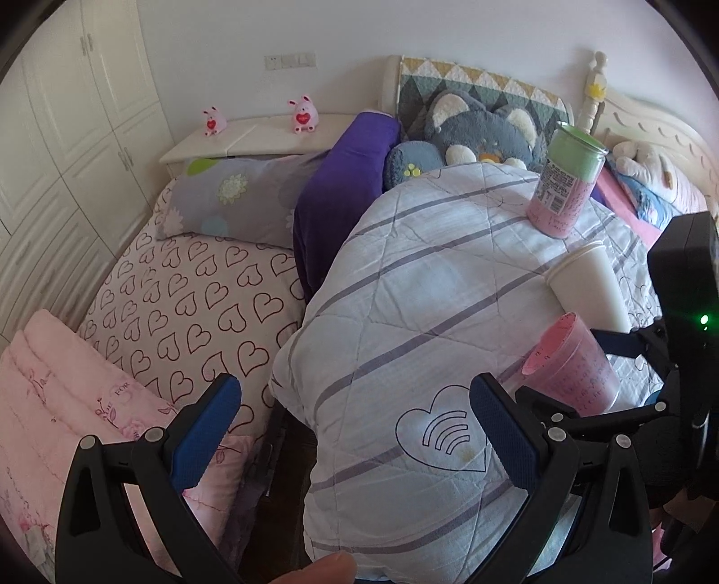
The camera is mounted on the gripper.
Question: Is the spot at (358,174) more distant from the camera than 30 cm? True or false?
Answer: true

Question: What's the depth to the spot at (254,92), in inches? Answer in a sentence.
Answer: The camera sees the spot at (254,92) at a depth of 41.2 in.

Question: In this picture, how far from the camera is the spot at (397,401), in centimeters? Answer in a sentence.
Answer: The depth of the spot at (397,401) is 17.7 cm.

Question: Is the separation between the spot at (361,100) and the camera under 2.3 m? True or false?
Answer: true

